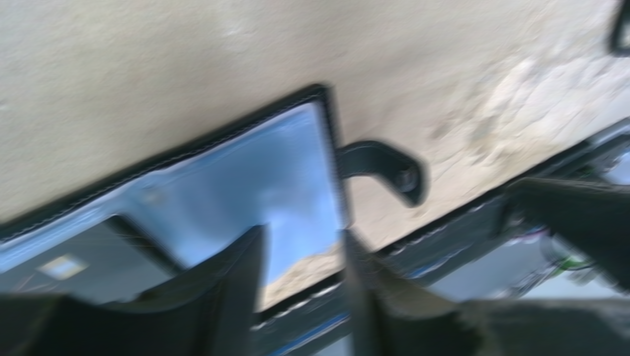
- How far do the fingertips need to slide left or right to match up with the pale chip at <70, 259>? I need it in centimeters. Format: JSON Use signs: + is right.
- {"right_cm": -8.2}
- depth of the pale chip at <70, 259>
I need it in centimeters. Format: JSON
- {"result_cm": 11.3}
